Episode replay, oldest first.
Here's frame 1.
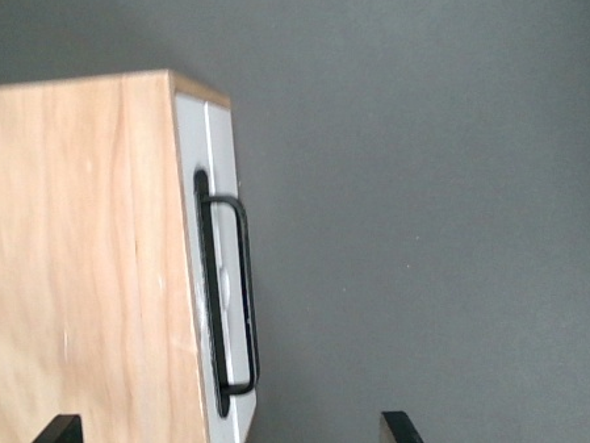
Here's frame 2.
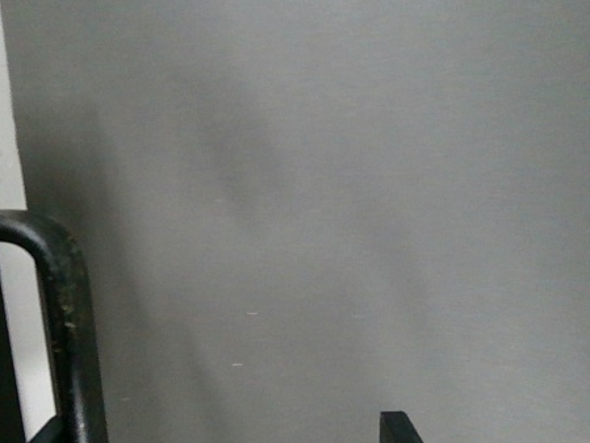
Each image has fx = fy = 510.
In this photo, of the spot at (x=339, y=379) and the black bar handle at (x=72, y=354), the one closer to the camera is the black bar handle at (x=72, y=354).
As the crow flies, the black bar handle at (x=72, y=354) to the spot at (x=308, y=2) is twenty-one centimetres.
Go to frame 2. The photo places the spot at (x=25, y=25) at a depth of twenty-seven centimetres.
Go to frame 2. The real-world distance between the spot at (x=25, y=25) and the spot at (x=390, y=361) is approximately twenty-seven centimetres.
